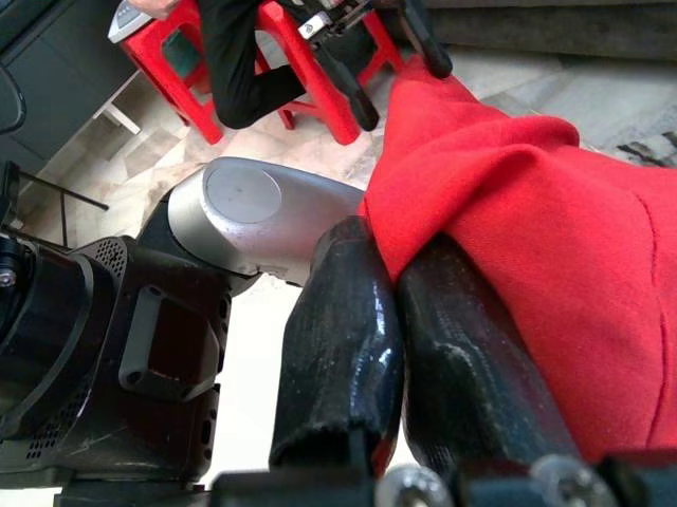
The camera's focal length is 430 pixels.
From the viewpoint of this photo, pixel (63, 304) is 17.5 cm away.
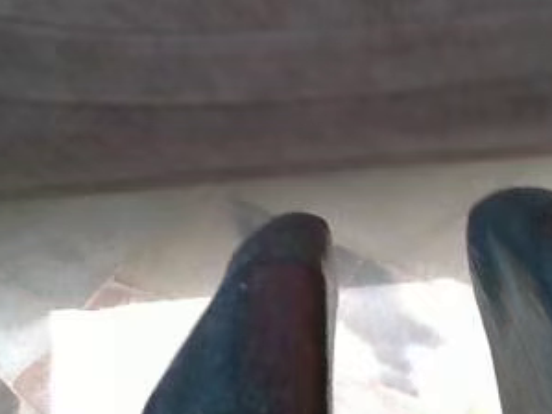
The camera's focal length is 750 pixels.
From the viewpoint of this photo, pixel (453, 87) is 38.4 cm away.
